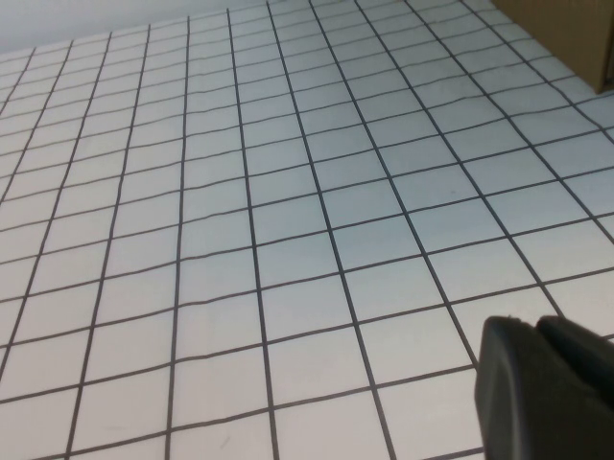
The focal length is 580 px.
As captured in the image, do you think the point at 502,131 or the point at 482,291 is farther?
the point at 502,131

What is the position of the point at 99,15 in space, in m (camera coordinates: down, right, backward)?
(-0.251, -0.239, -0.672)

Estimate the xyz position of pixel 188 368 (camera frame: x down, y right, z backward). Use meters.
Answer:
(0.065, -0.059, -0.285)

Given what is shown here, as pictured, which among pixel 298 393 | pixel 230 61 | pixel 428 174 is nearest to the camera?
pixel 298 393

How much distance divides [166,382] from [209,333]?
3.2 cm

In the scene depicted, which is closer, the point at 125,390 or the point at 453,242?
the point at 125,390

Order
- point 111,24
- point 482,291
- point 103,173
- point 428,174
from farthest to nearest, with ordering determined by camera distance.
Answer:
point 111,24, point 103,173, point 428,174, point 482,291

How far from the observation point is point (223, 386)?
0.896ft

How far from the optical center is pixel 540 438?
0.072 metres

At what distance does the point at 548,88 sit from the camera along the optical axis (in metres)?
0.424

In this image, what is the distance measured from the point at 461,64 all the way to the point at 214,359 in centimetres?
32.3

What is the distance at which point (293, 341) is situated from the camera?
0.940 feet

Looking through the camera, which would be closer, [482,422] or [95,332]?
[482,422]

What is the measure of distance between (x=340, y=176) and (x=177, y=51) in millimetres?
304

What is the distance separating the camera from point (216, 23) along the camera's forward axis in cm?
64.4

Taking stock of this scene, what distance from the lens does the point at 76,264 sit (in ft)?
1.187

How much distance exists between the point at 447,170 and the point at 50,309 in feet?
0.827

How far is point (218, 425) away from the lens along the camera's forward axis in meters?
0.258

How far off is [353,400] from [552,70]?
31.7 cm

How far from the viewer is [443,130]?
1.333ft

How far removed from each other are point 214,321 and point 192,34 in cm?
42.5

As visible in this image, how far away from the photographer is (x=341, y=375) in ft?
0.875

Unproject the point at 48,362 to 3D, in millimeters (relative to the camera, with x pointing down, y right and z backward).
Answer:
(66, -135, -304)
